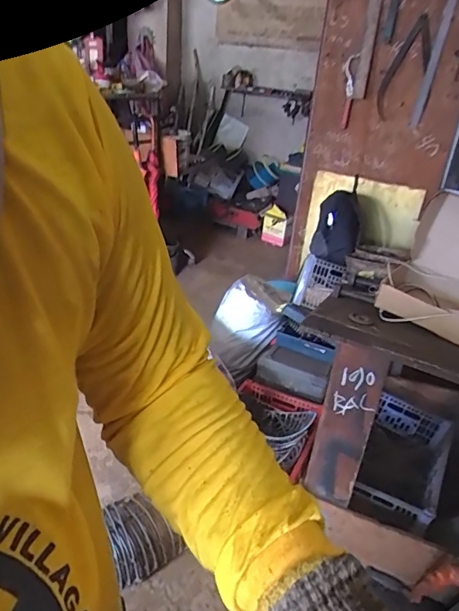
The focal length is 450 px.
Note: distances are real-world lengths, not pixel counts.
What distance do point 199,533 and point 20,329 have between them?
0.570 feet

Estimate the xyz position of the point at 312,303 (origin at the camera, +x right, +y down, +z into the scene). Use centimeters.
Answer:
(30.0, -0.7, 162.0)

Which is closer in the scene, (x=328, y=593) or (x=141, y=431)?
(x=328, y=593)

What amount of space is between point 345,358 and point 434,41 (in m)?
1.149

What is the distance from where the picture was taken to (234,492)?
27.4 centimetres

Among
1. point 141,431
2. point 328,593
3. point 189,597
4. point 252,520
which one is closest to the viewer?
point 328,593

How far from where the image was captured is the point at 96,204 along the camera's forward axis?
0.220m

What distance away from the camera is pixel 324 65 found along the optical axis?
1722 mm

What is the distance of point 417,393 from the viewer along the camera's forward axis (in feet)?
6.216

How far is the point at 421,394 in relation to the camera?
6.184ft

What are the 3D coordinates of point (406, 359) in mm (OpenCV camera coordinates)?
(378, 116, 958)

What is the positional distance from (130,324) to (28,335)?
94 mm

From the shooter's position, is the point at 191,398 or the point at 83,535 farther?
the point at 191,398

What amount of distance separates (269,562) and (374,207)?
1983mm

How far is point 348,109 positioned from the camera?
1.731 meters

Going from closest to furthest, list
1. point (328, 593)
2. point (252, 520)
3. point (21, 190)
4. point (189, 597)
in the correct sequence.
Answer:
point (21, 190) → point (328, 593) → point (252, 520) → point (189, 597)

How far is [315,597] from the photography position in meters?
0.225

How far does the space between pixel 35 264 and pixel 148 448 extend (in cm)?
16.9

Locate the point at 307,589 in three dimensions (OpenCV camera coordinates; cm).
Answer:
(4.0, 14.4, 22.6)

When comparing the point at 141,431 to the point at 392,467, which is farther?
the point at 392,467

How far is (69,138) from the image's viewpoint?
210 mm

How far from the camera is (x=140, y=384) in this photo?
1.017 feet

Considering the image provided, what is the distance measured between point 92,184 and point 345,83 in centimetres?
174.1
